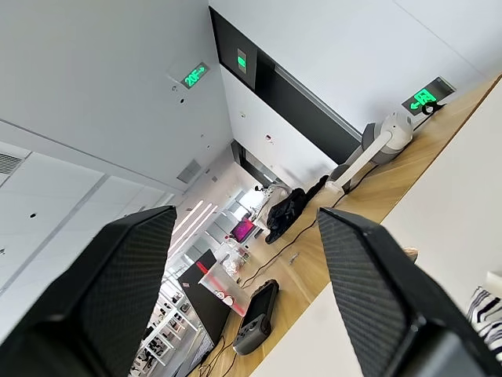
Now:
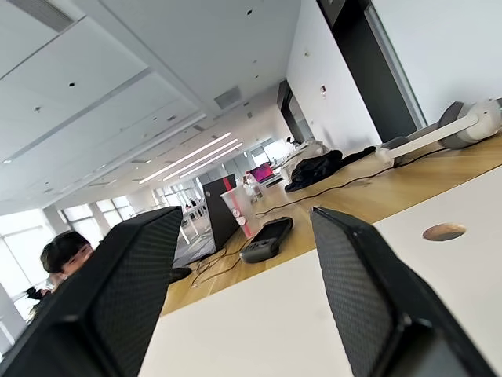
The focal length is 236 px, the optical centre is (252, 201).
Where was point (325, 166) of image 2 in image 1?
[292, 207]
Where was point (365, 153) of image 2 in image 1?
[321, 184]
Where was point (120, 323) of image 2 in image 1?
on the gripper
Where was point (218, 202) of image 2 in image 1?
[199, 289]
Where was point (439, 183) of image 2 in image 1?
[384, 202]
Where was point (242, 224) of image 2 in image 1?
[231, 303]
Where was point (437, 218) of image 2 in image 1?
hidden
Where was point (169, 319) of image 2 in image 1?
out of view
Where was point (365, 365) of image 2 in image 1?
on the gripper
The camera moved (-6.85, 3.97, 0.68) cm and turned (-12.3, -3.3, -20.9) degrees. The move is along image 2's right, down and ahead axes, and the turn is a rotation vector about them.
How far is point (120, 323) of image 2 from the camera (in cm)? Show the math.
Same point in image 1: it moves with the camera, so can't triangulate
Depth by eye ≈ 6.1 cm
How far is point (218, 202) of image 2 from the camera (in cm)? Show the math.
Same point in image 1: (199, 289)
Lens distortion: small
Corrected for the turn = (199, 289) rotated by (12.3, 3.3, 20.9) degrees = (198, 215)
Parallax in x = 198 - 218 = -20 px
Pixels from centre = 198 - 252 = -54 px
Depth = (focal length * move right - pixels from centre * move ahead) / parallax = (236 * (-6.85) - (-54) * 0.68) / (-20) = (-1616.6 - (-36.72)) / (-20) = -1579.88 / (-20) = 79.0 cm
